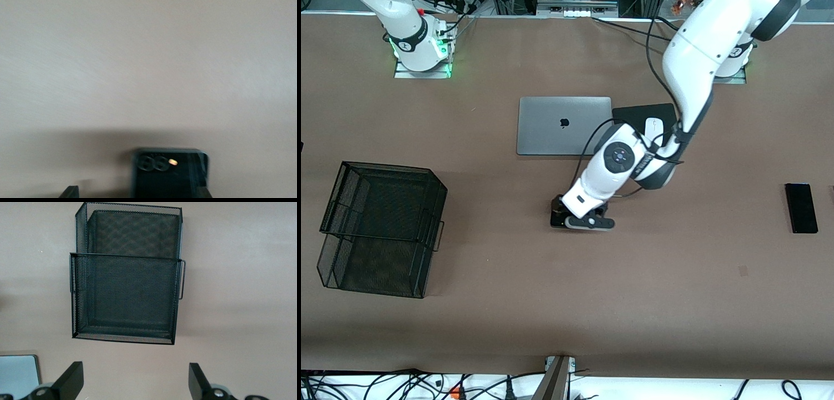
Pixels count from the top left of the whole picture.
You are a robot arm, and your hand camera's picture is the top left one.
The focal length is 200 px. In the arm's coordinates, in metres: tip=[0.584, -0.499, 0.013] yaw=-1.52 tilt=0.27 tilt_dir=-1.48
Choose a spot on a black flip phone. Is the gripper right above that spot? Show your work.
Black flip phone: at (167, 191)
Where the gripper would land: (137, 191)
Error right in the picture ≈ 0.023 m
Error up in the picture ≈ -0.001 m
Picture right, in the arm's axes = (cos(yaw), sin(yaw)) = (cos(-1.52), sin(-1.52)) = (0.051, -0.999)
Picture up, in the arm's axes = (-sin(yaw), cos(yaw)) = (0.999, 0.051)
Move = error right × picture right + error up × picture up = 0.023 × (0.051, -0.999) + (-0.001) × (0.999, 0.051) = (0.000, -0.023) m
Goal = tip + move = (0.584, -0.499) + (0.000, -0.023) = (0.584, -0.522) m
Distance to move = √(0.000² + (-0.023)²) = 0.023 m
Lined up (within 0.02 m)? 0.023 ≥ 0.02, so no
